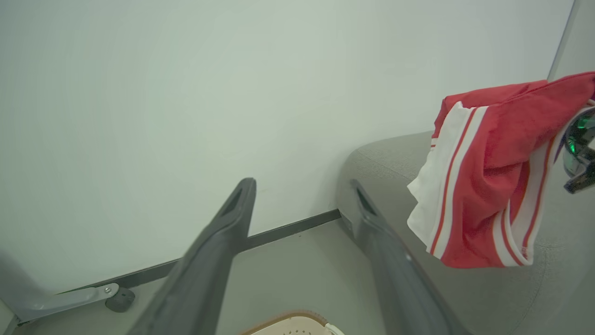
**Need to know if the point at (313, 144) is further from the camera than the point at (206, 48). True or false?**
true

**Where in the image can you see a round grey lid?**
I can't spot any round grey lid.

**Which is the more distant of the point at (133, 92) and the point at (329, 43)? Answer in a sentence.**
The point at (329, 43) is further.

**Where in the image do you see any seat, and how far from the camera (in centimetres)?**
(386, 163), 60.4 cm

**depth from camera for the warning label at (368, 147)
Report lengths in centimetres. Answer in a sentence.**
There isn't a warning label in this view.

